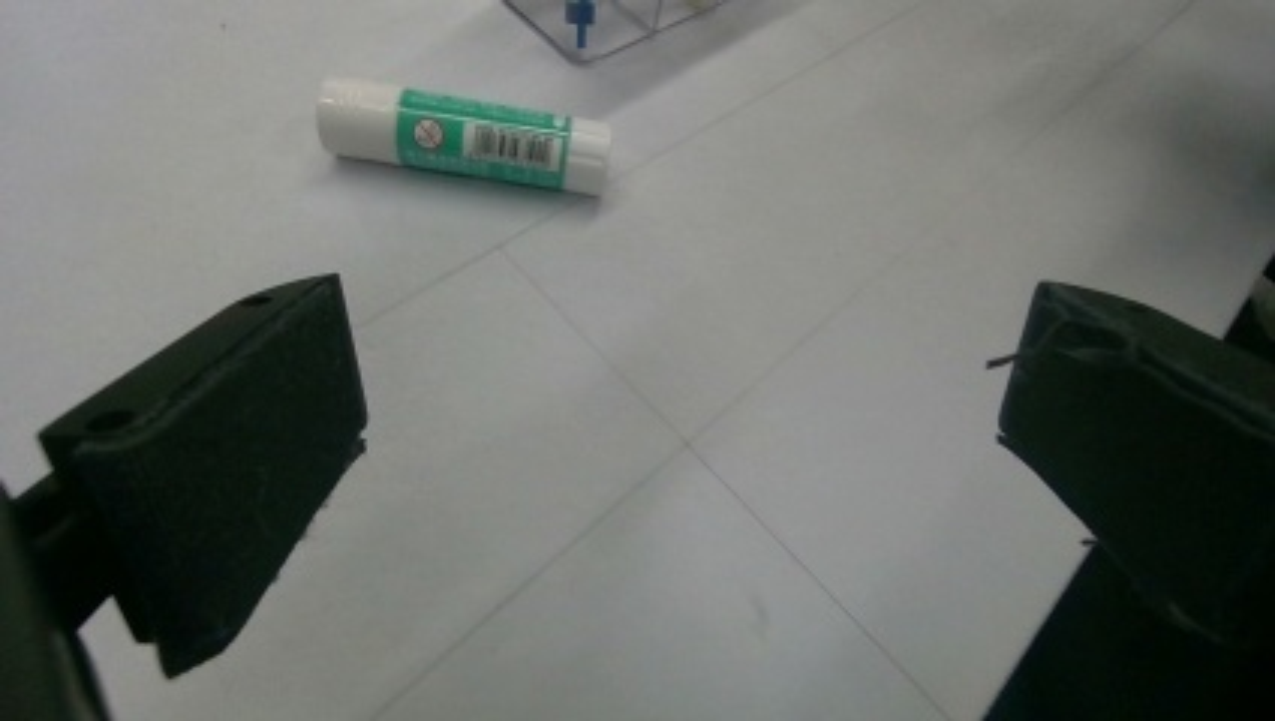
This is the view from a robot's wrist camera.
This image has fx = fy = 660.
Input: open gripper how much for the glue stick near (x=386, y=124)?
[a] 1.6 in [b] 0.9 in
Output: [b]
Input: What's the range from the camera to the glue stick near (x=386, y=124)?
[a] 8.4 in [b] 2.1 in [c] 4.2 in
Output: [a]
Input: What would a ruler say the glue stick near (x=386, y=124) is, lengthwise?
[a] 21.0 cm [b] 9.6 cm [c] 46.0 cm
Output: [b]
